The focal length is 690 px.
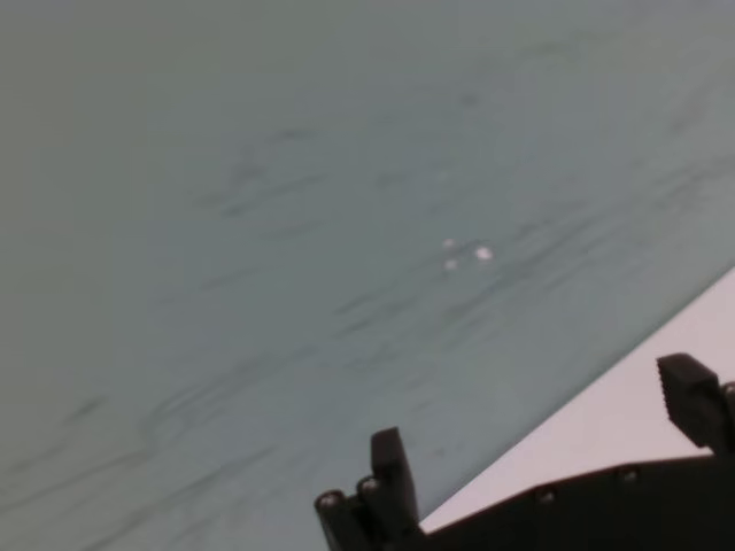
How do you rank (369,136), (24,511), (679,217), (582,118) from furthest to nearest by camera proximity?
(679,217) > (582,118) > (369,136) > (24,511)

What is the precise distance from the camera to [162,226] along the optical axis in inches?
13.54

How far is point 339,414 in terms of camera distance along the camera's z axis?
0.40 m

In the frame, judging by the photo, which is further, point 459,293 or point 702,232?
point 702,232

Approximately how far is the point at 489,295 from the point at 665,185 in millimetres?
187

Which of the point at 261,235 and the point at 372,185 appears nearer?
the point at 261,235

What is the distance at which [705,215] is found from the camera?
55.6 centimetres

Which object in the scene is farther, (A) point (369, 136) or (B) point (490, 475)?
(B) point (490, 475)

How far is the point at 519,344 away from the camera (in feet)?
1.52

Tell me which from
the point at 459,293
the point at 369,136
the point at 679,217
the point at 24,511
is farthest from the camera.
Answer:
the point at 679,217

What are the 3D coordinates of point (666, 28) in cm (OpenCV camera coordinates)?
(21.9, -19.6, 52.5)

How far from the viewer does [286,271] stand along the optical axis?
0.38 m

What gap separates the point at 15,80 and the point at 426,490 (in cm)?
31.4

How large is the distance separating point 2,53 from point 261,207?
0.14 metres

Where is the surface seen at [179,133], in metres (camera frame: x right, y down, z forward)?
(-0.098, -0.077, 0.346)

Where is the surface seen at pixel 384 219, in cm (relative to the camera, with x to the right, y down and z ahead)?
(0.5, -4.1, 40.8)

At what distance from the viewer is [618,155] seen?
50.4 centimetres

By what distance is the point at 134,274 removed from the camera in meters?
0.34

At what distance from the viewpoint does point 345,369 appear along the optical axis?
0.40 meters

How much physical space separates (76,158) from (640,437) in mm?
343

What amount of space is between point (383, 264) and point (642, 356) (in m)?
0.22

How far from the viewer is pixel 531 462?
434mm

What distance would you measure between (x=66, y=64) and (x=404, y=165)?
18.7 cm
